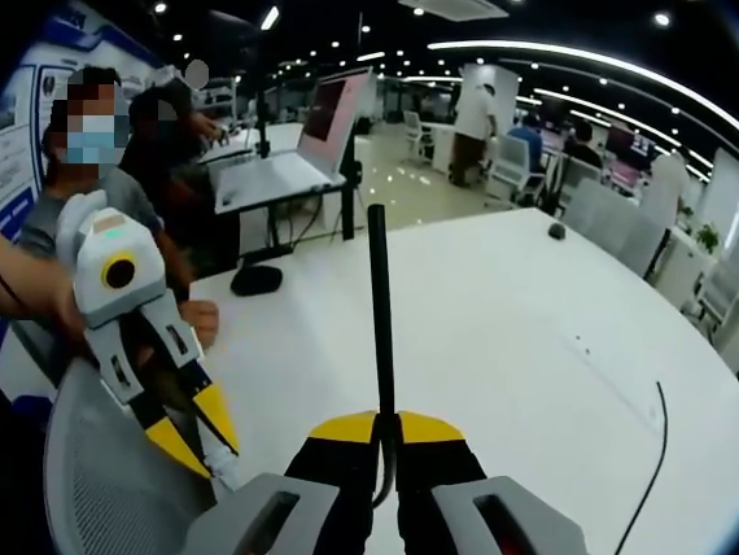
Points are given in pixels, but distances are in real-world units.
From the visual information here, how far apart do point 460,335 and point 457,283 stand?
0.14 meters

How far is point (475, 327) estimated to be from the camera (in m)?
0.42

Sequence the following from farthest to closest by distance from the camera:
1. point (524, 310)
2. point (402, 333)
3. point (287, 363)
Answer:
point (524, 310), point (402, 333), point (287, 363)

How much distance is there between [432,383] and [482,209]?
114.26 inches

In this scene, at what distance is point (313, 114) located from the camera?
63.0 cm

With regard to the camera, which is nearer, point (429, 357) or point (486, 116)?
point (429, 357)

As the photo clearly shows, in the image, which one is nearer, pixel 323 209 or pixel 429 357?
pixel 429 357

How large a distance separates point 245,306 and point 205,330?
95 mm

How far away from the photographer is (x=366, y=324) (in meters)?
0.42

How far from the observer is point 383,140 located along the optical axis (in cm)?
481.4

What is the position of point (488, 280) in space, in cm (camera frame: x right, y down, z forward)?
(24.6, 0.7, 53.3)

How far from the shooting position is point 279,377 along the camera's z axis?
0.33 meters

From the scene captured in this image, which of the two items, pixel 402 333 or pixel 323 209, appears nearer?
pixel 402 333

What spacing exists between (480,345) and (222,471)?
38.0cm

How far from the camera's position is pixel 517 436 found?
10.45 inches

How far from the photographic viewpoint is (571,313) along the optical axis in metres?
0.45

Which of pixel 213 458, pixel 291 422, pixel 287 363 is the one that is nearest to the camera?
pixel 213 458

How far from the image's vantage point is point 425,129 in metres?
3.99

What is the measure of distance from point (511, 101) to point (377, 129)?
2.81 m

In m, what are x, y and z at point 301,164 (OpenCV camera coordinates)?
(-0.170, -0.282, 0.627)

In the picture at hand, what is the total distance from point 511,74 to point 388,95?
260.7cm

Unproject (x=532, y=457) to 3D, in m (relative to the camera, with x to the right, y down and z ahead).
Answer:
(0.198, 0.221, 0.239)

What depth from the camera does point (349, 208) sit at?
71.7 centimetres
